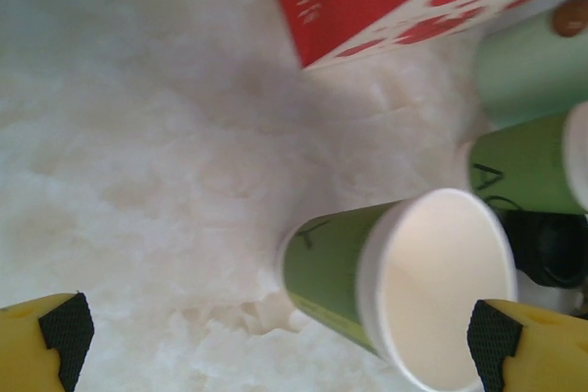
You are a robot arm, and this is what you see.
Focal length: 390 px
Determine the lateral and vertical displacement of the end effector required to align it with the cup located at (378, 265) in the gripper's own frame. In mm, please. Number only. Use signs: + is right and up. [39, -27]
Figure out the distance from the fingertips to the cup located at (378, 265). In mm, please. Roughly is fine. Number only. 71
